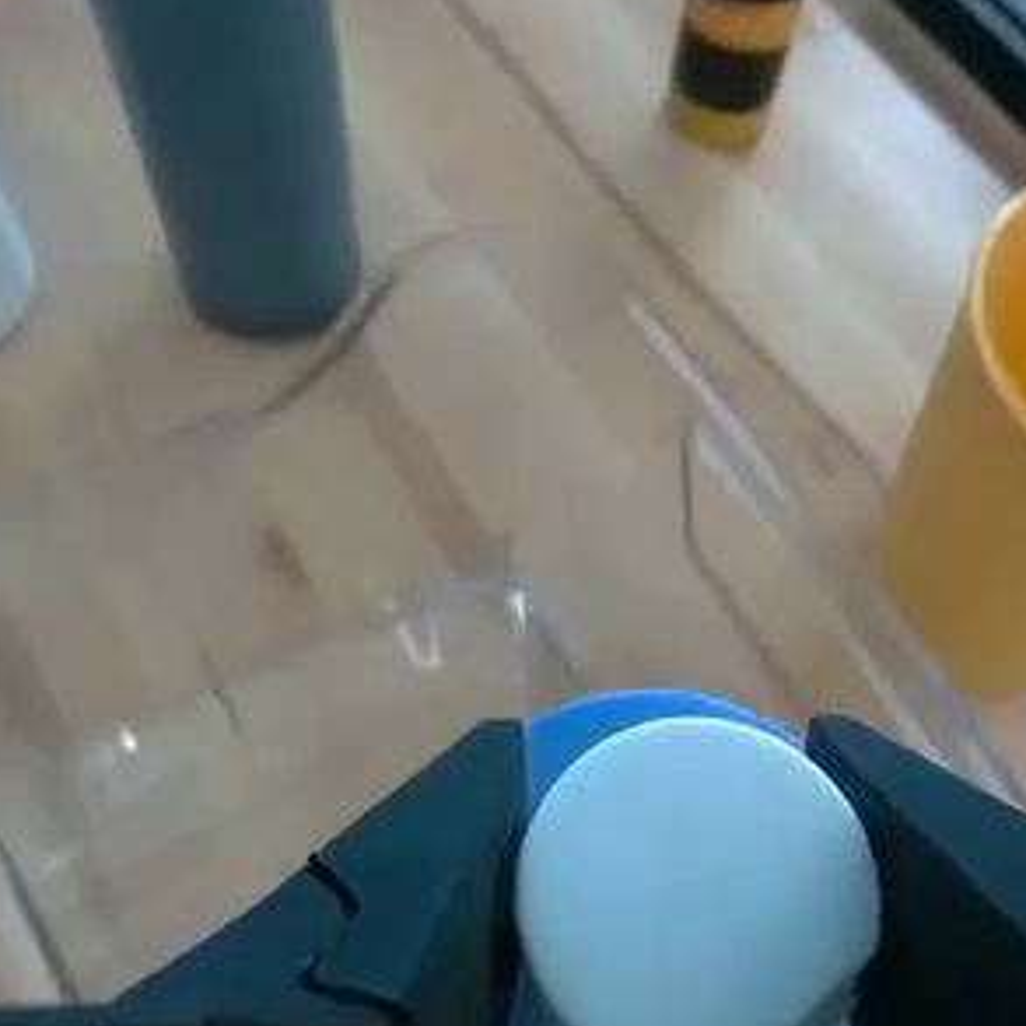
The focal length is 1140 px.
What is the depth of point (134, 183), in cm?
32.9
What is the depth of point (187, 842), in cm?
24.8
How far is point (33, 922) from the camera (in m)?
0.238
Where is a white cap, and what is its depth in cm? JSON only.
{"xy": [695, 852], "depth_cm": 8.3}
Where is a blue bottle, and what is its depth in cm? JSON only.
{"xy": [218, 26], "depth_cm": 22.0}
